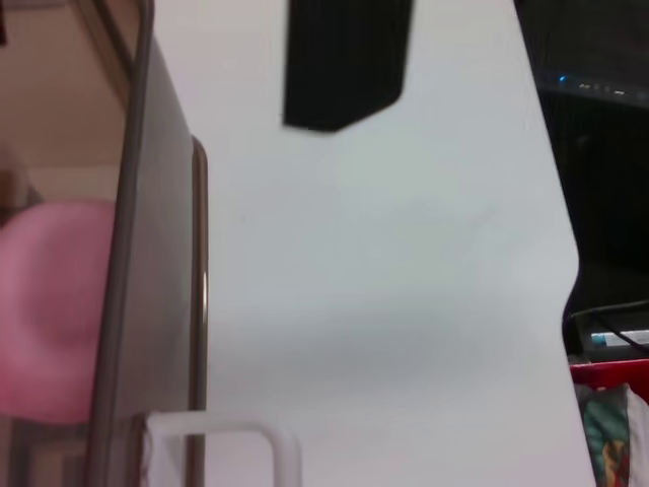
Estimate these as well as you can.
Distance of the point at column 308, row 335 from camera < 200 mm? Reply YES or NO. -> NO
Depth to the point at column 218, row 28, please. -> 498 mm
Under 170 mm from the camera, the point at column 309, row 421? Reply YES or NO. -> NO
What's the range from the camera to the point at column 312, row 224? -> 438 mm
